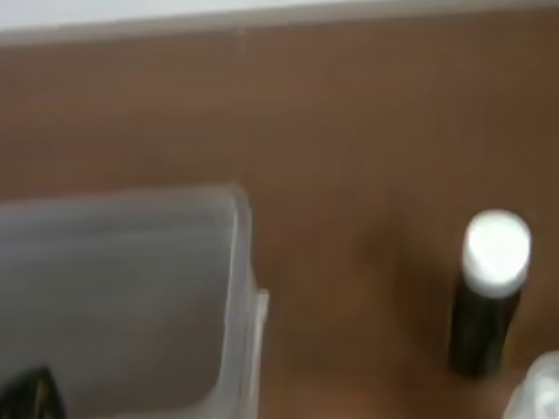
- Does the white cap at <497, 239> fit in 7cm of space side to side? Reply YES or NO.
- YES
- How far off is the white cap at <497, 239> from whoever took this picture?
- 26.5cm
